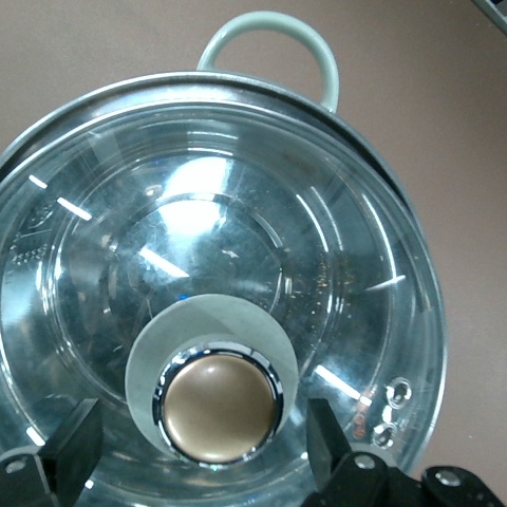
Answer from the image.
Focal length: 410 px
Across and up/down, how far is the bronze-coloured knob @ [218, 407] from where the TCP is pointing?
0.6 centimetres to the right and 1.6 centimetres up

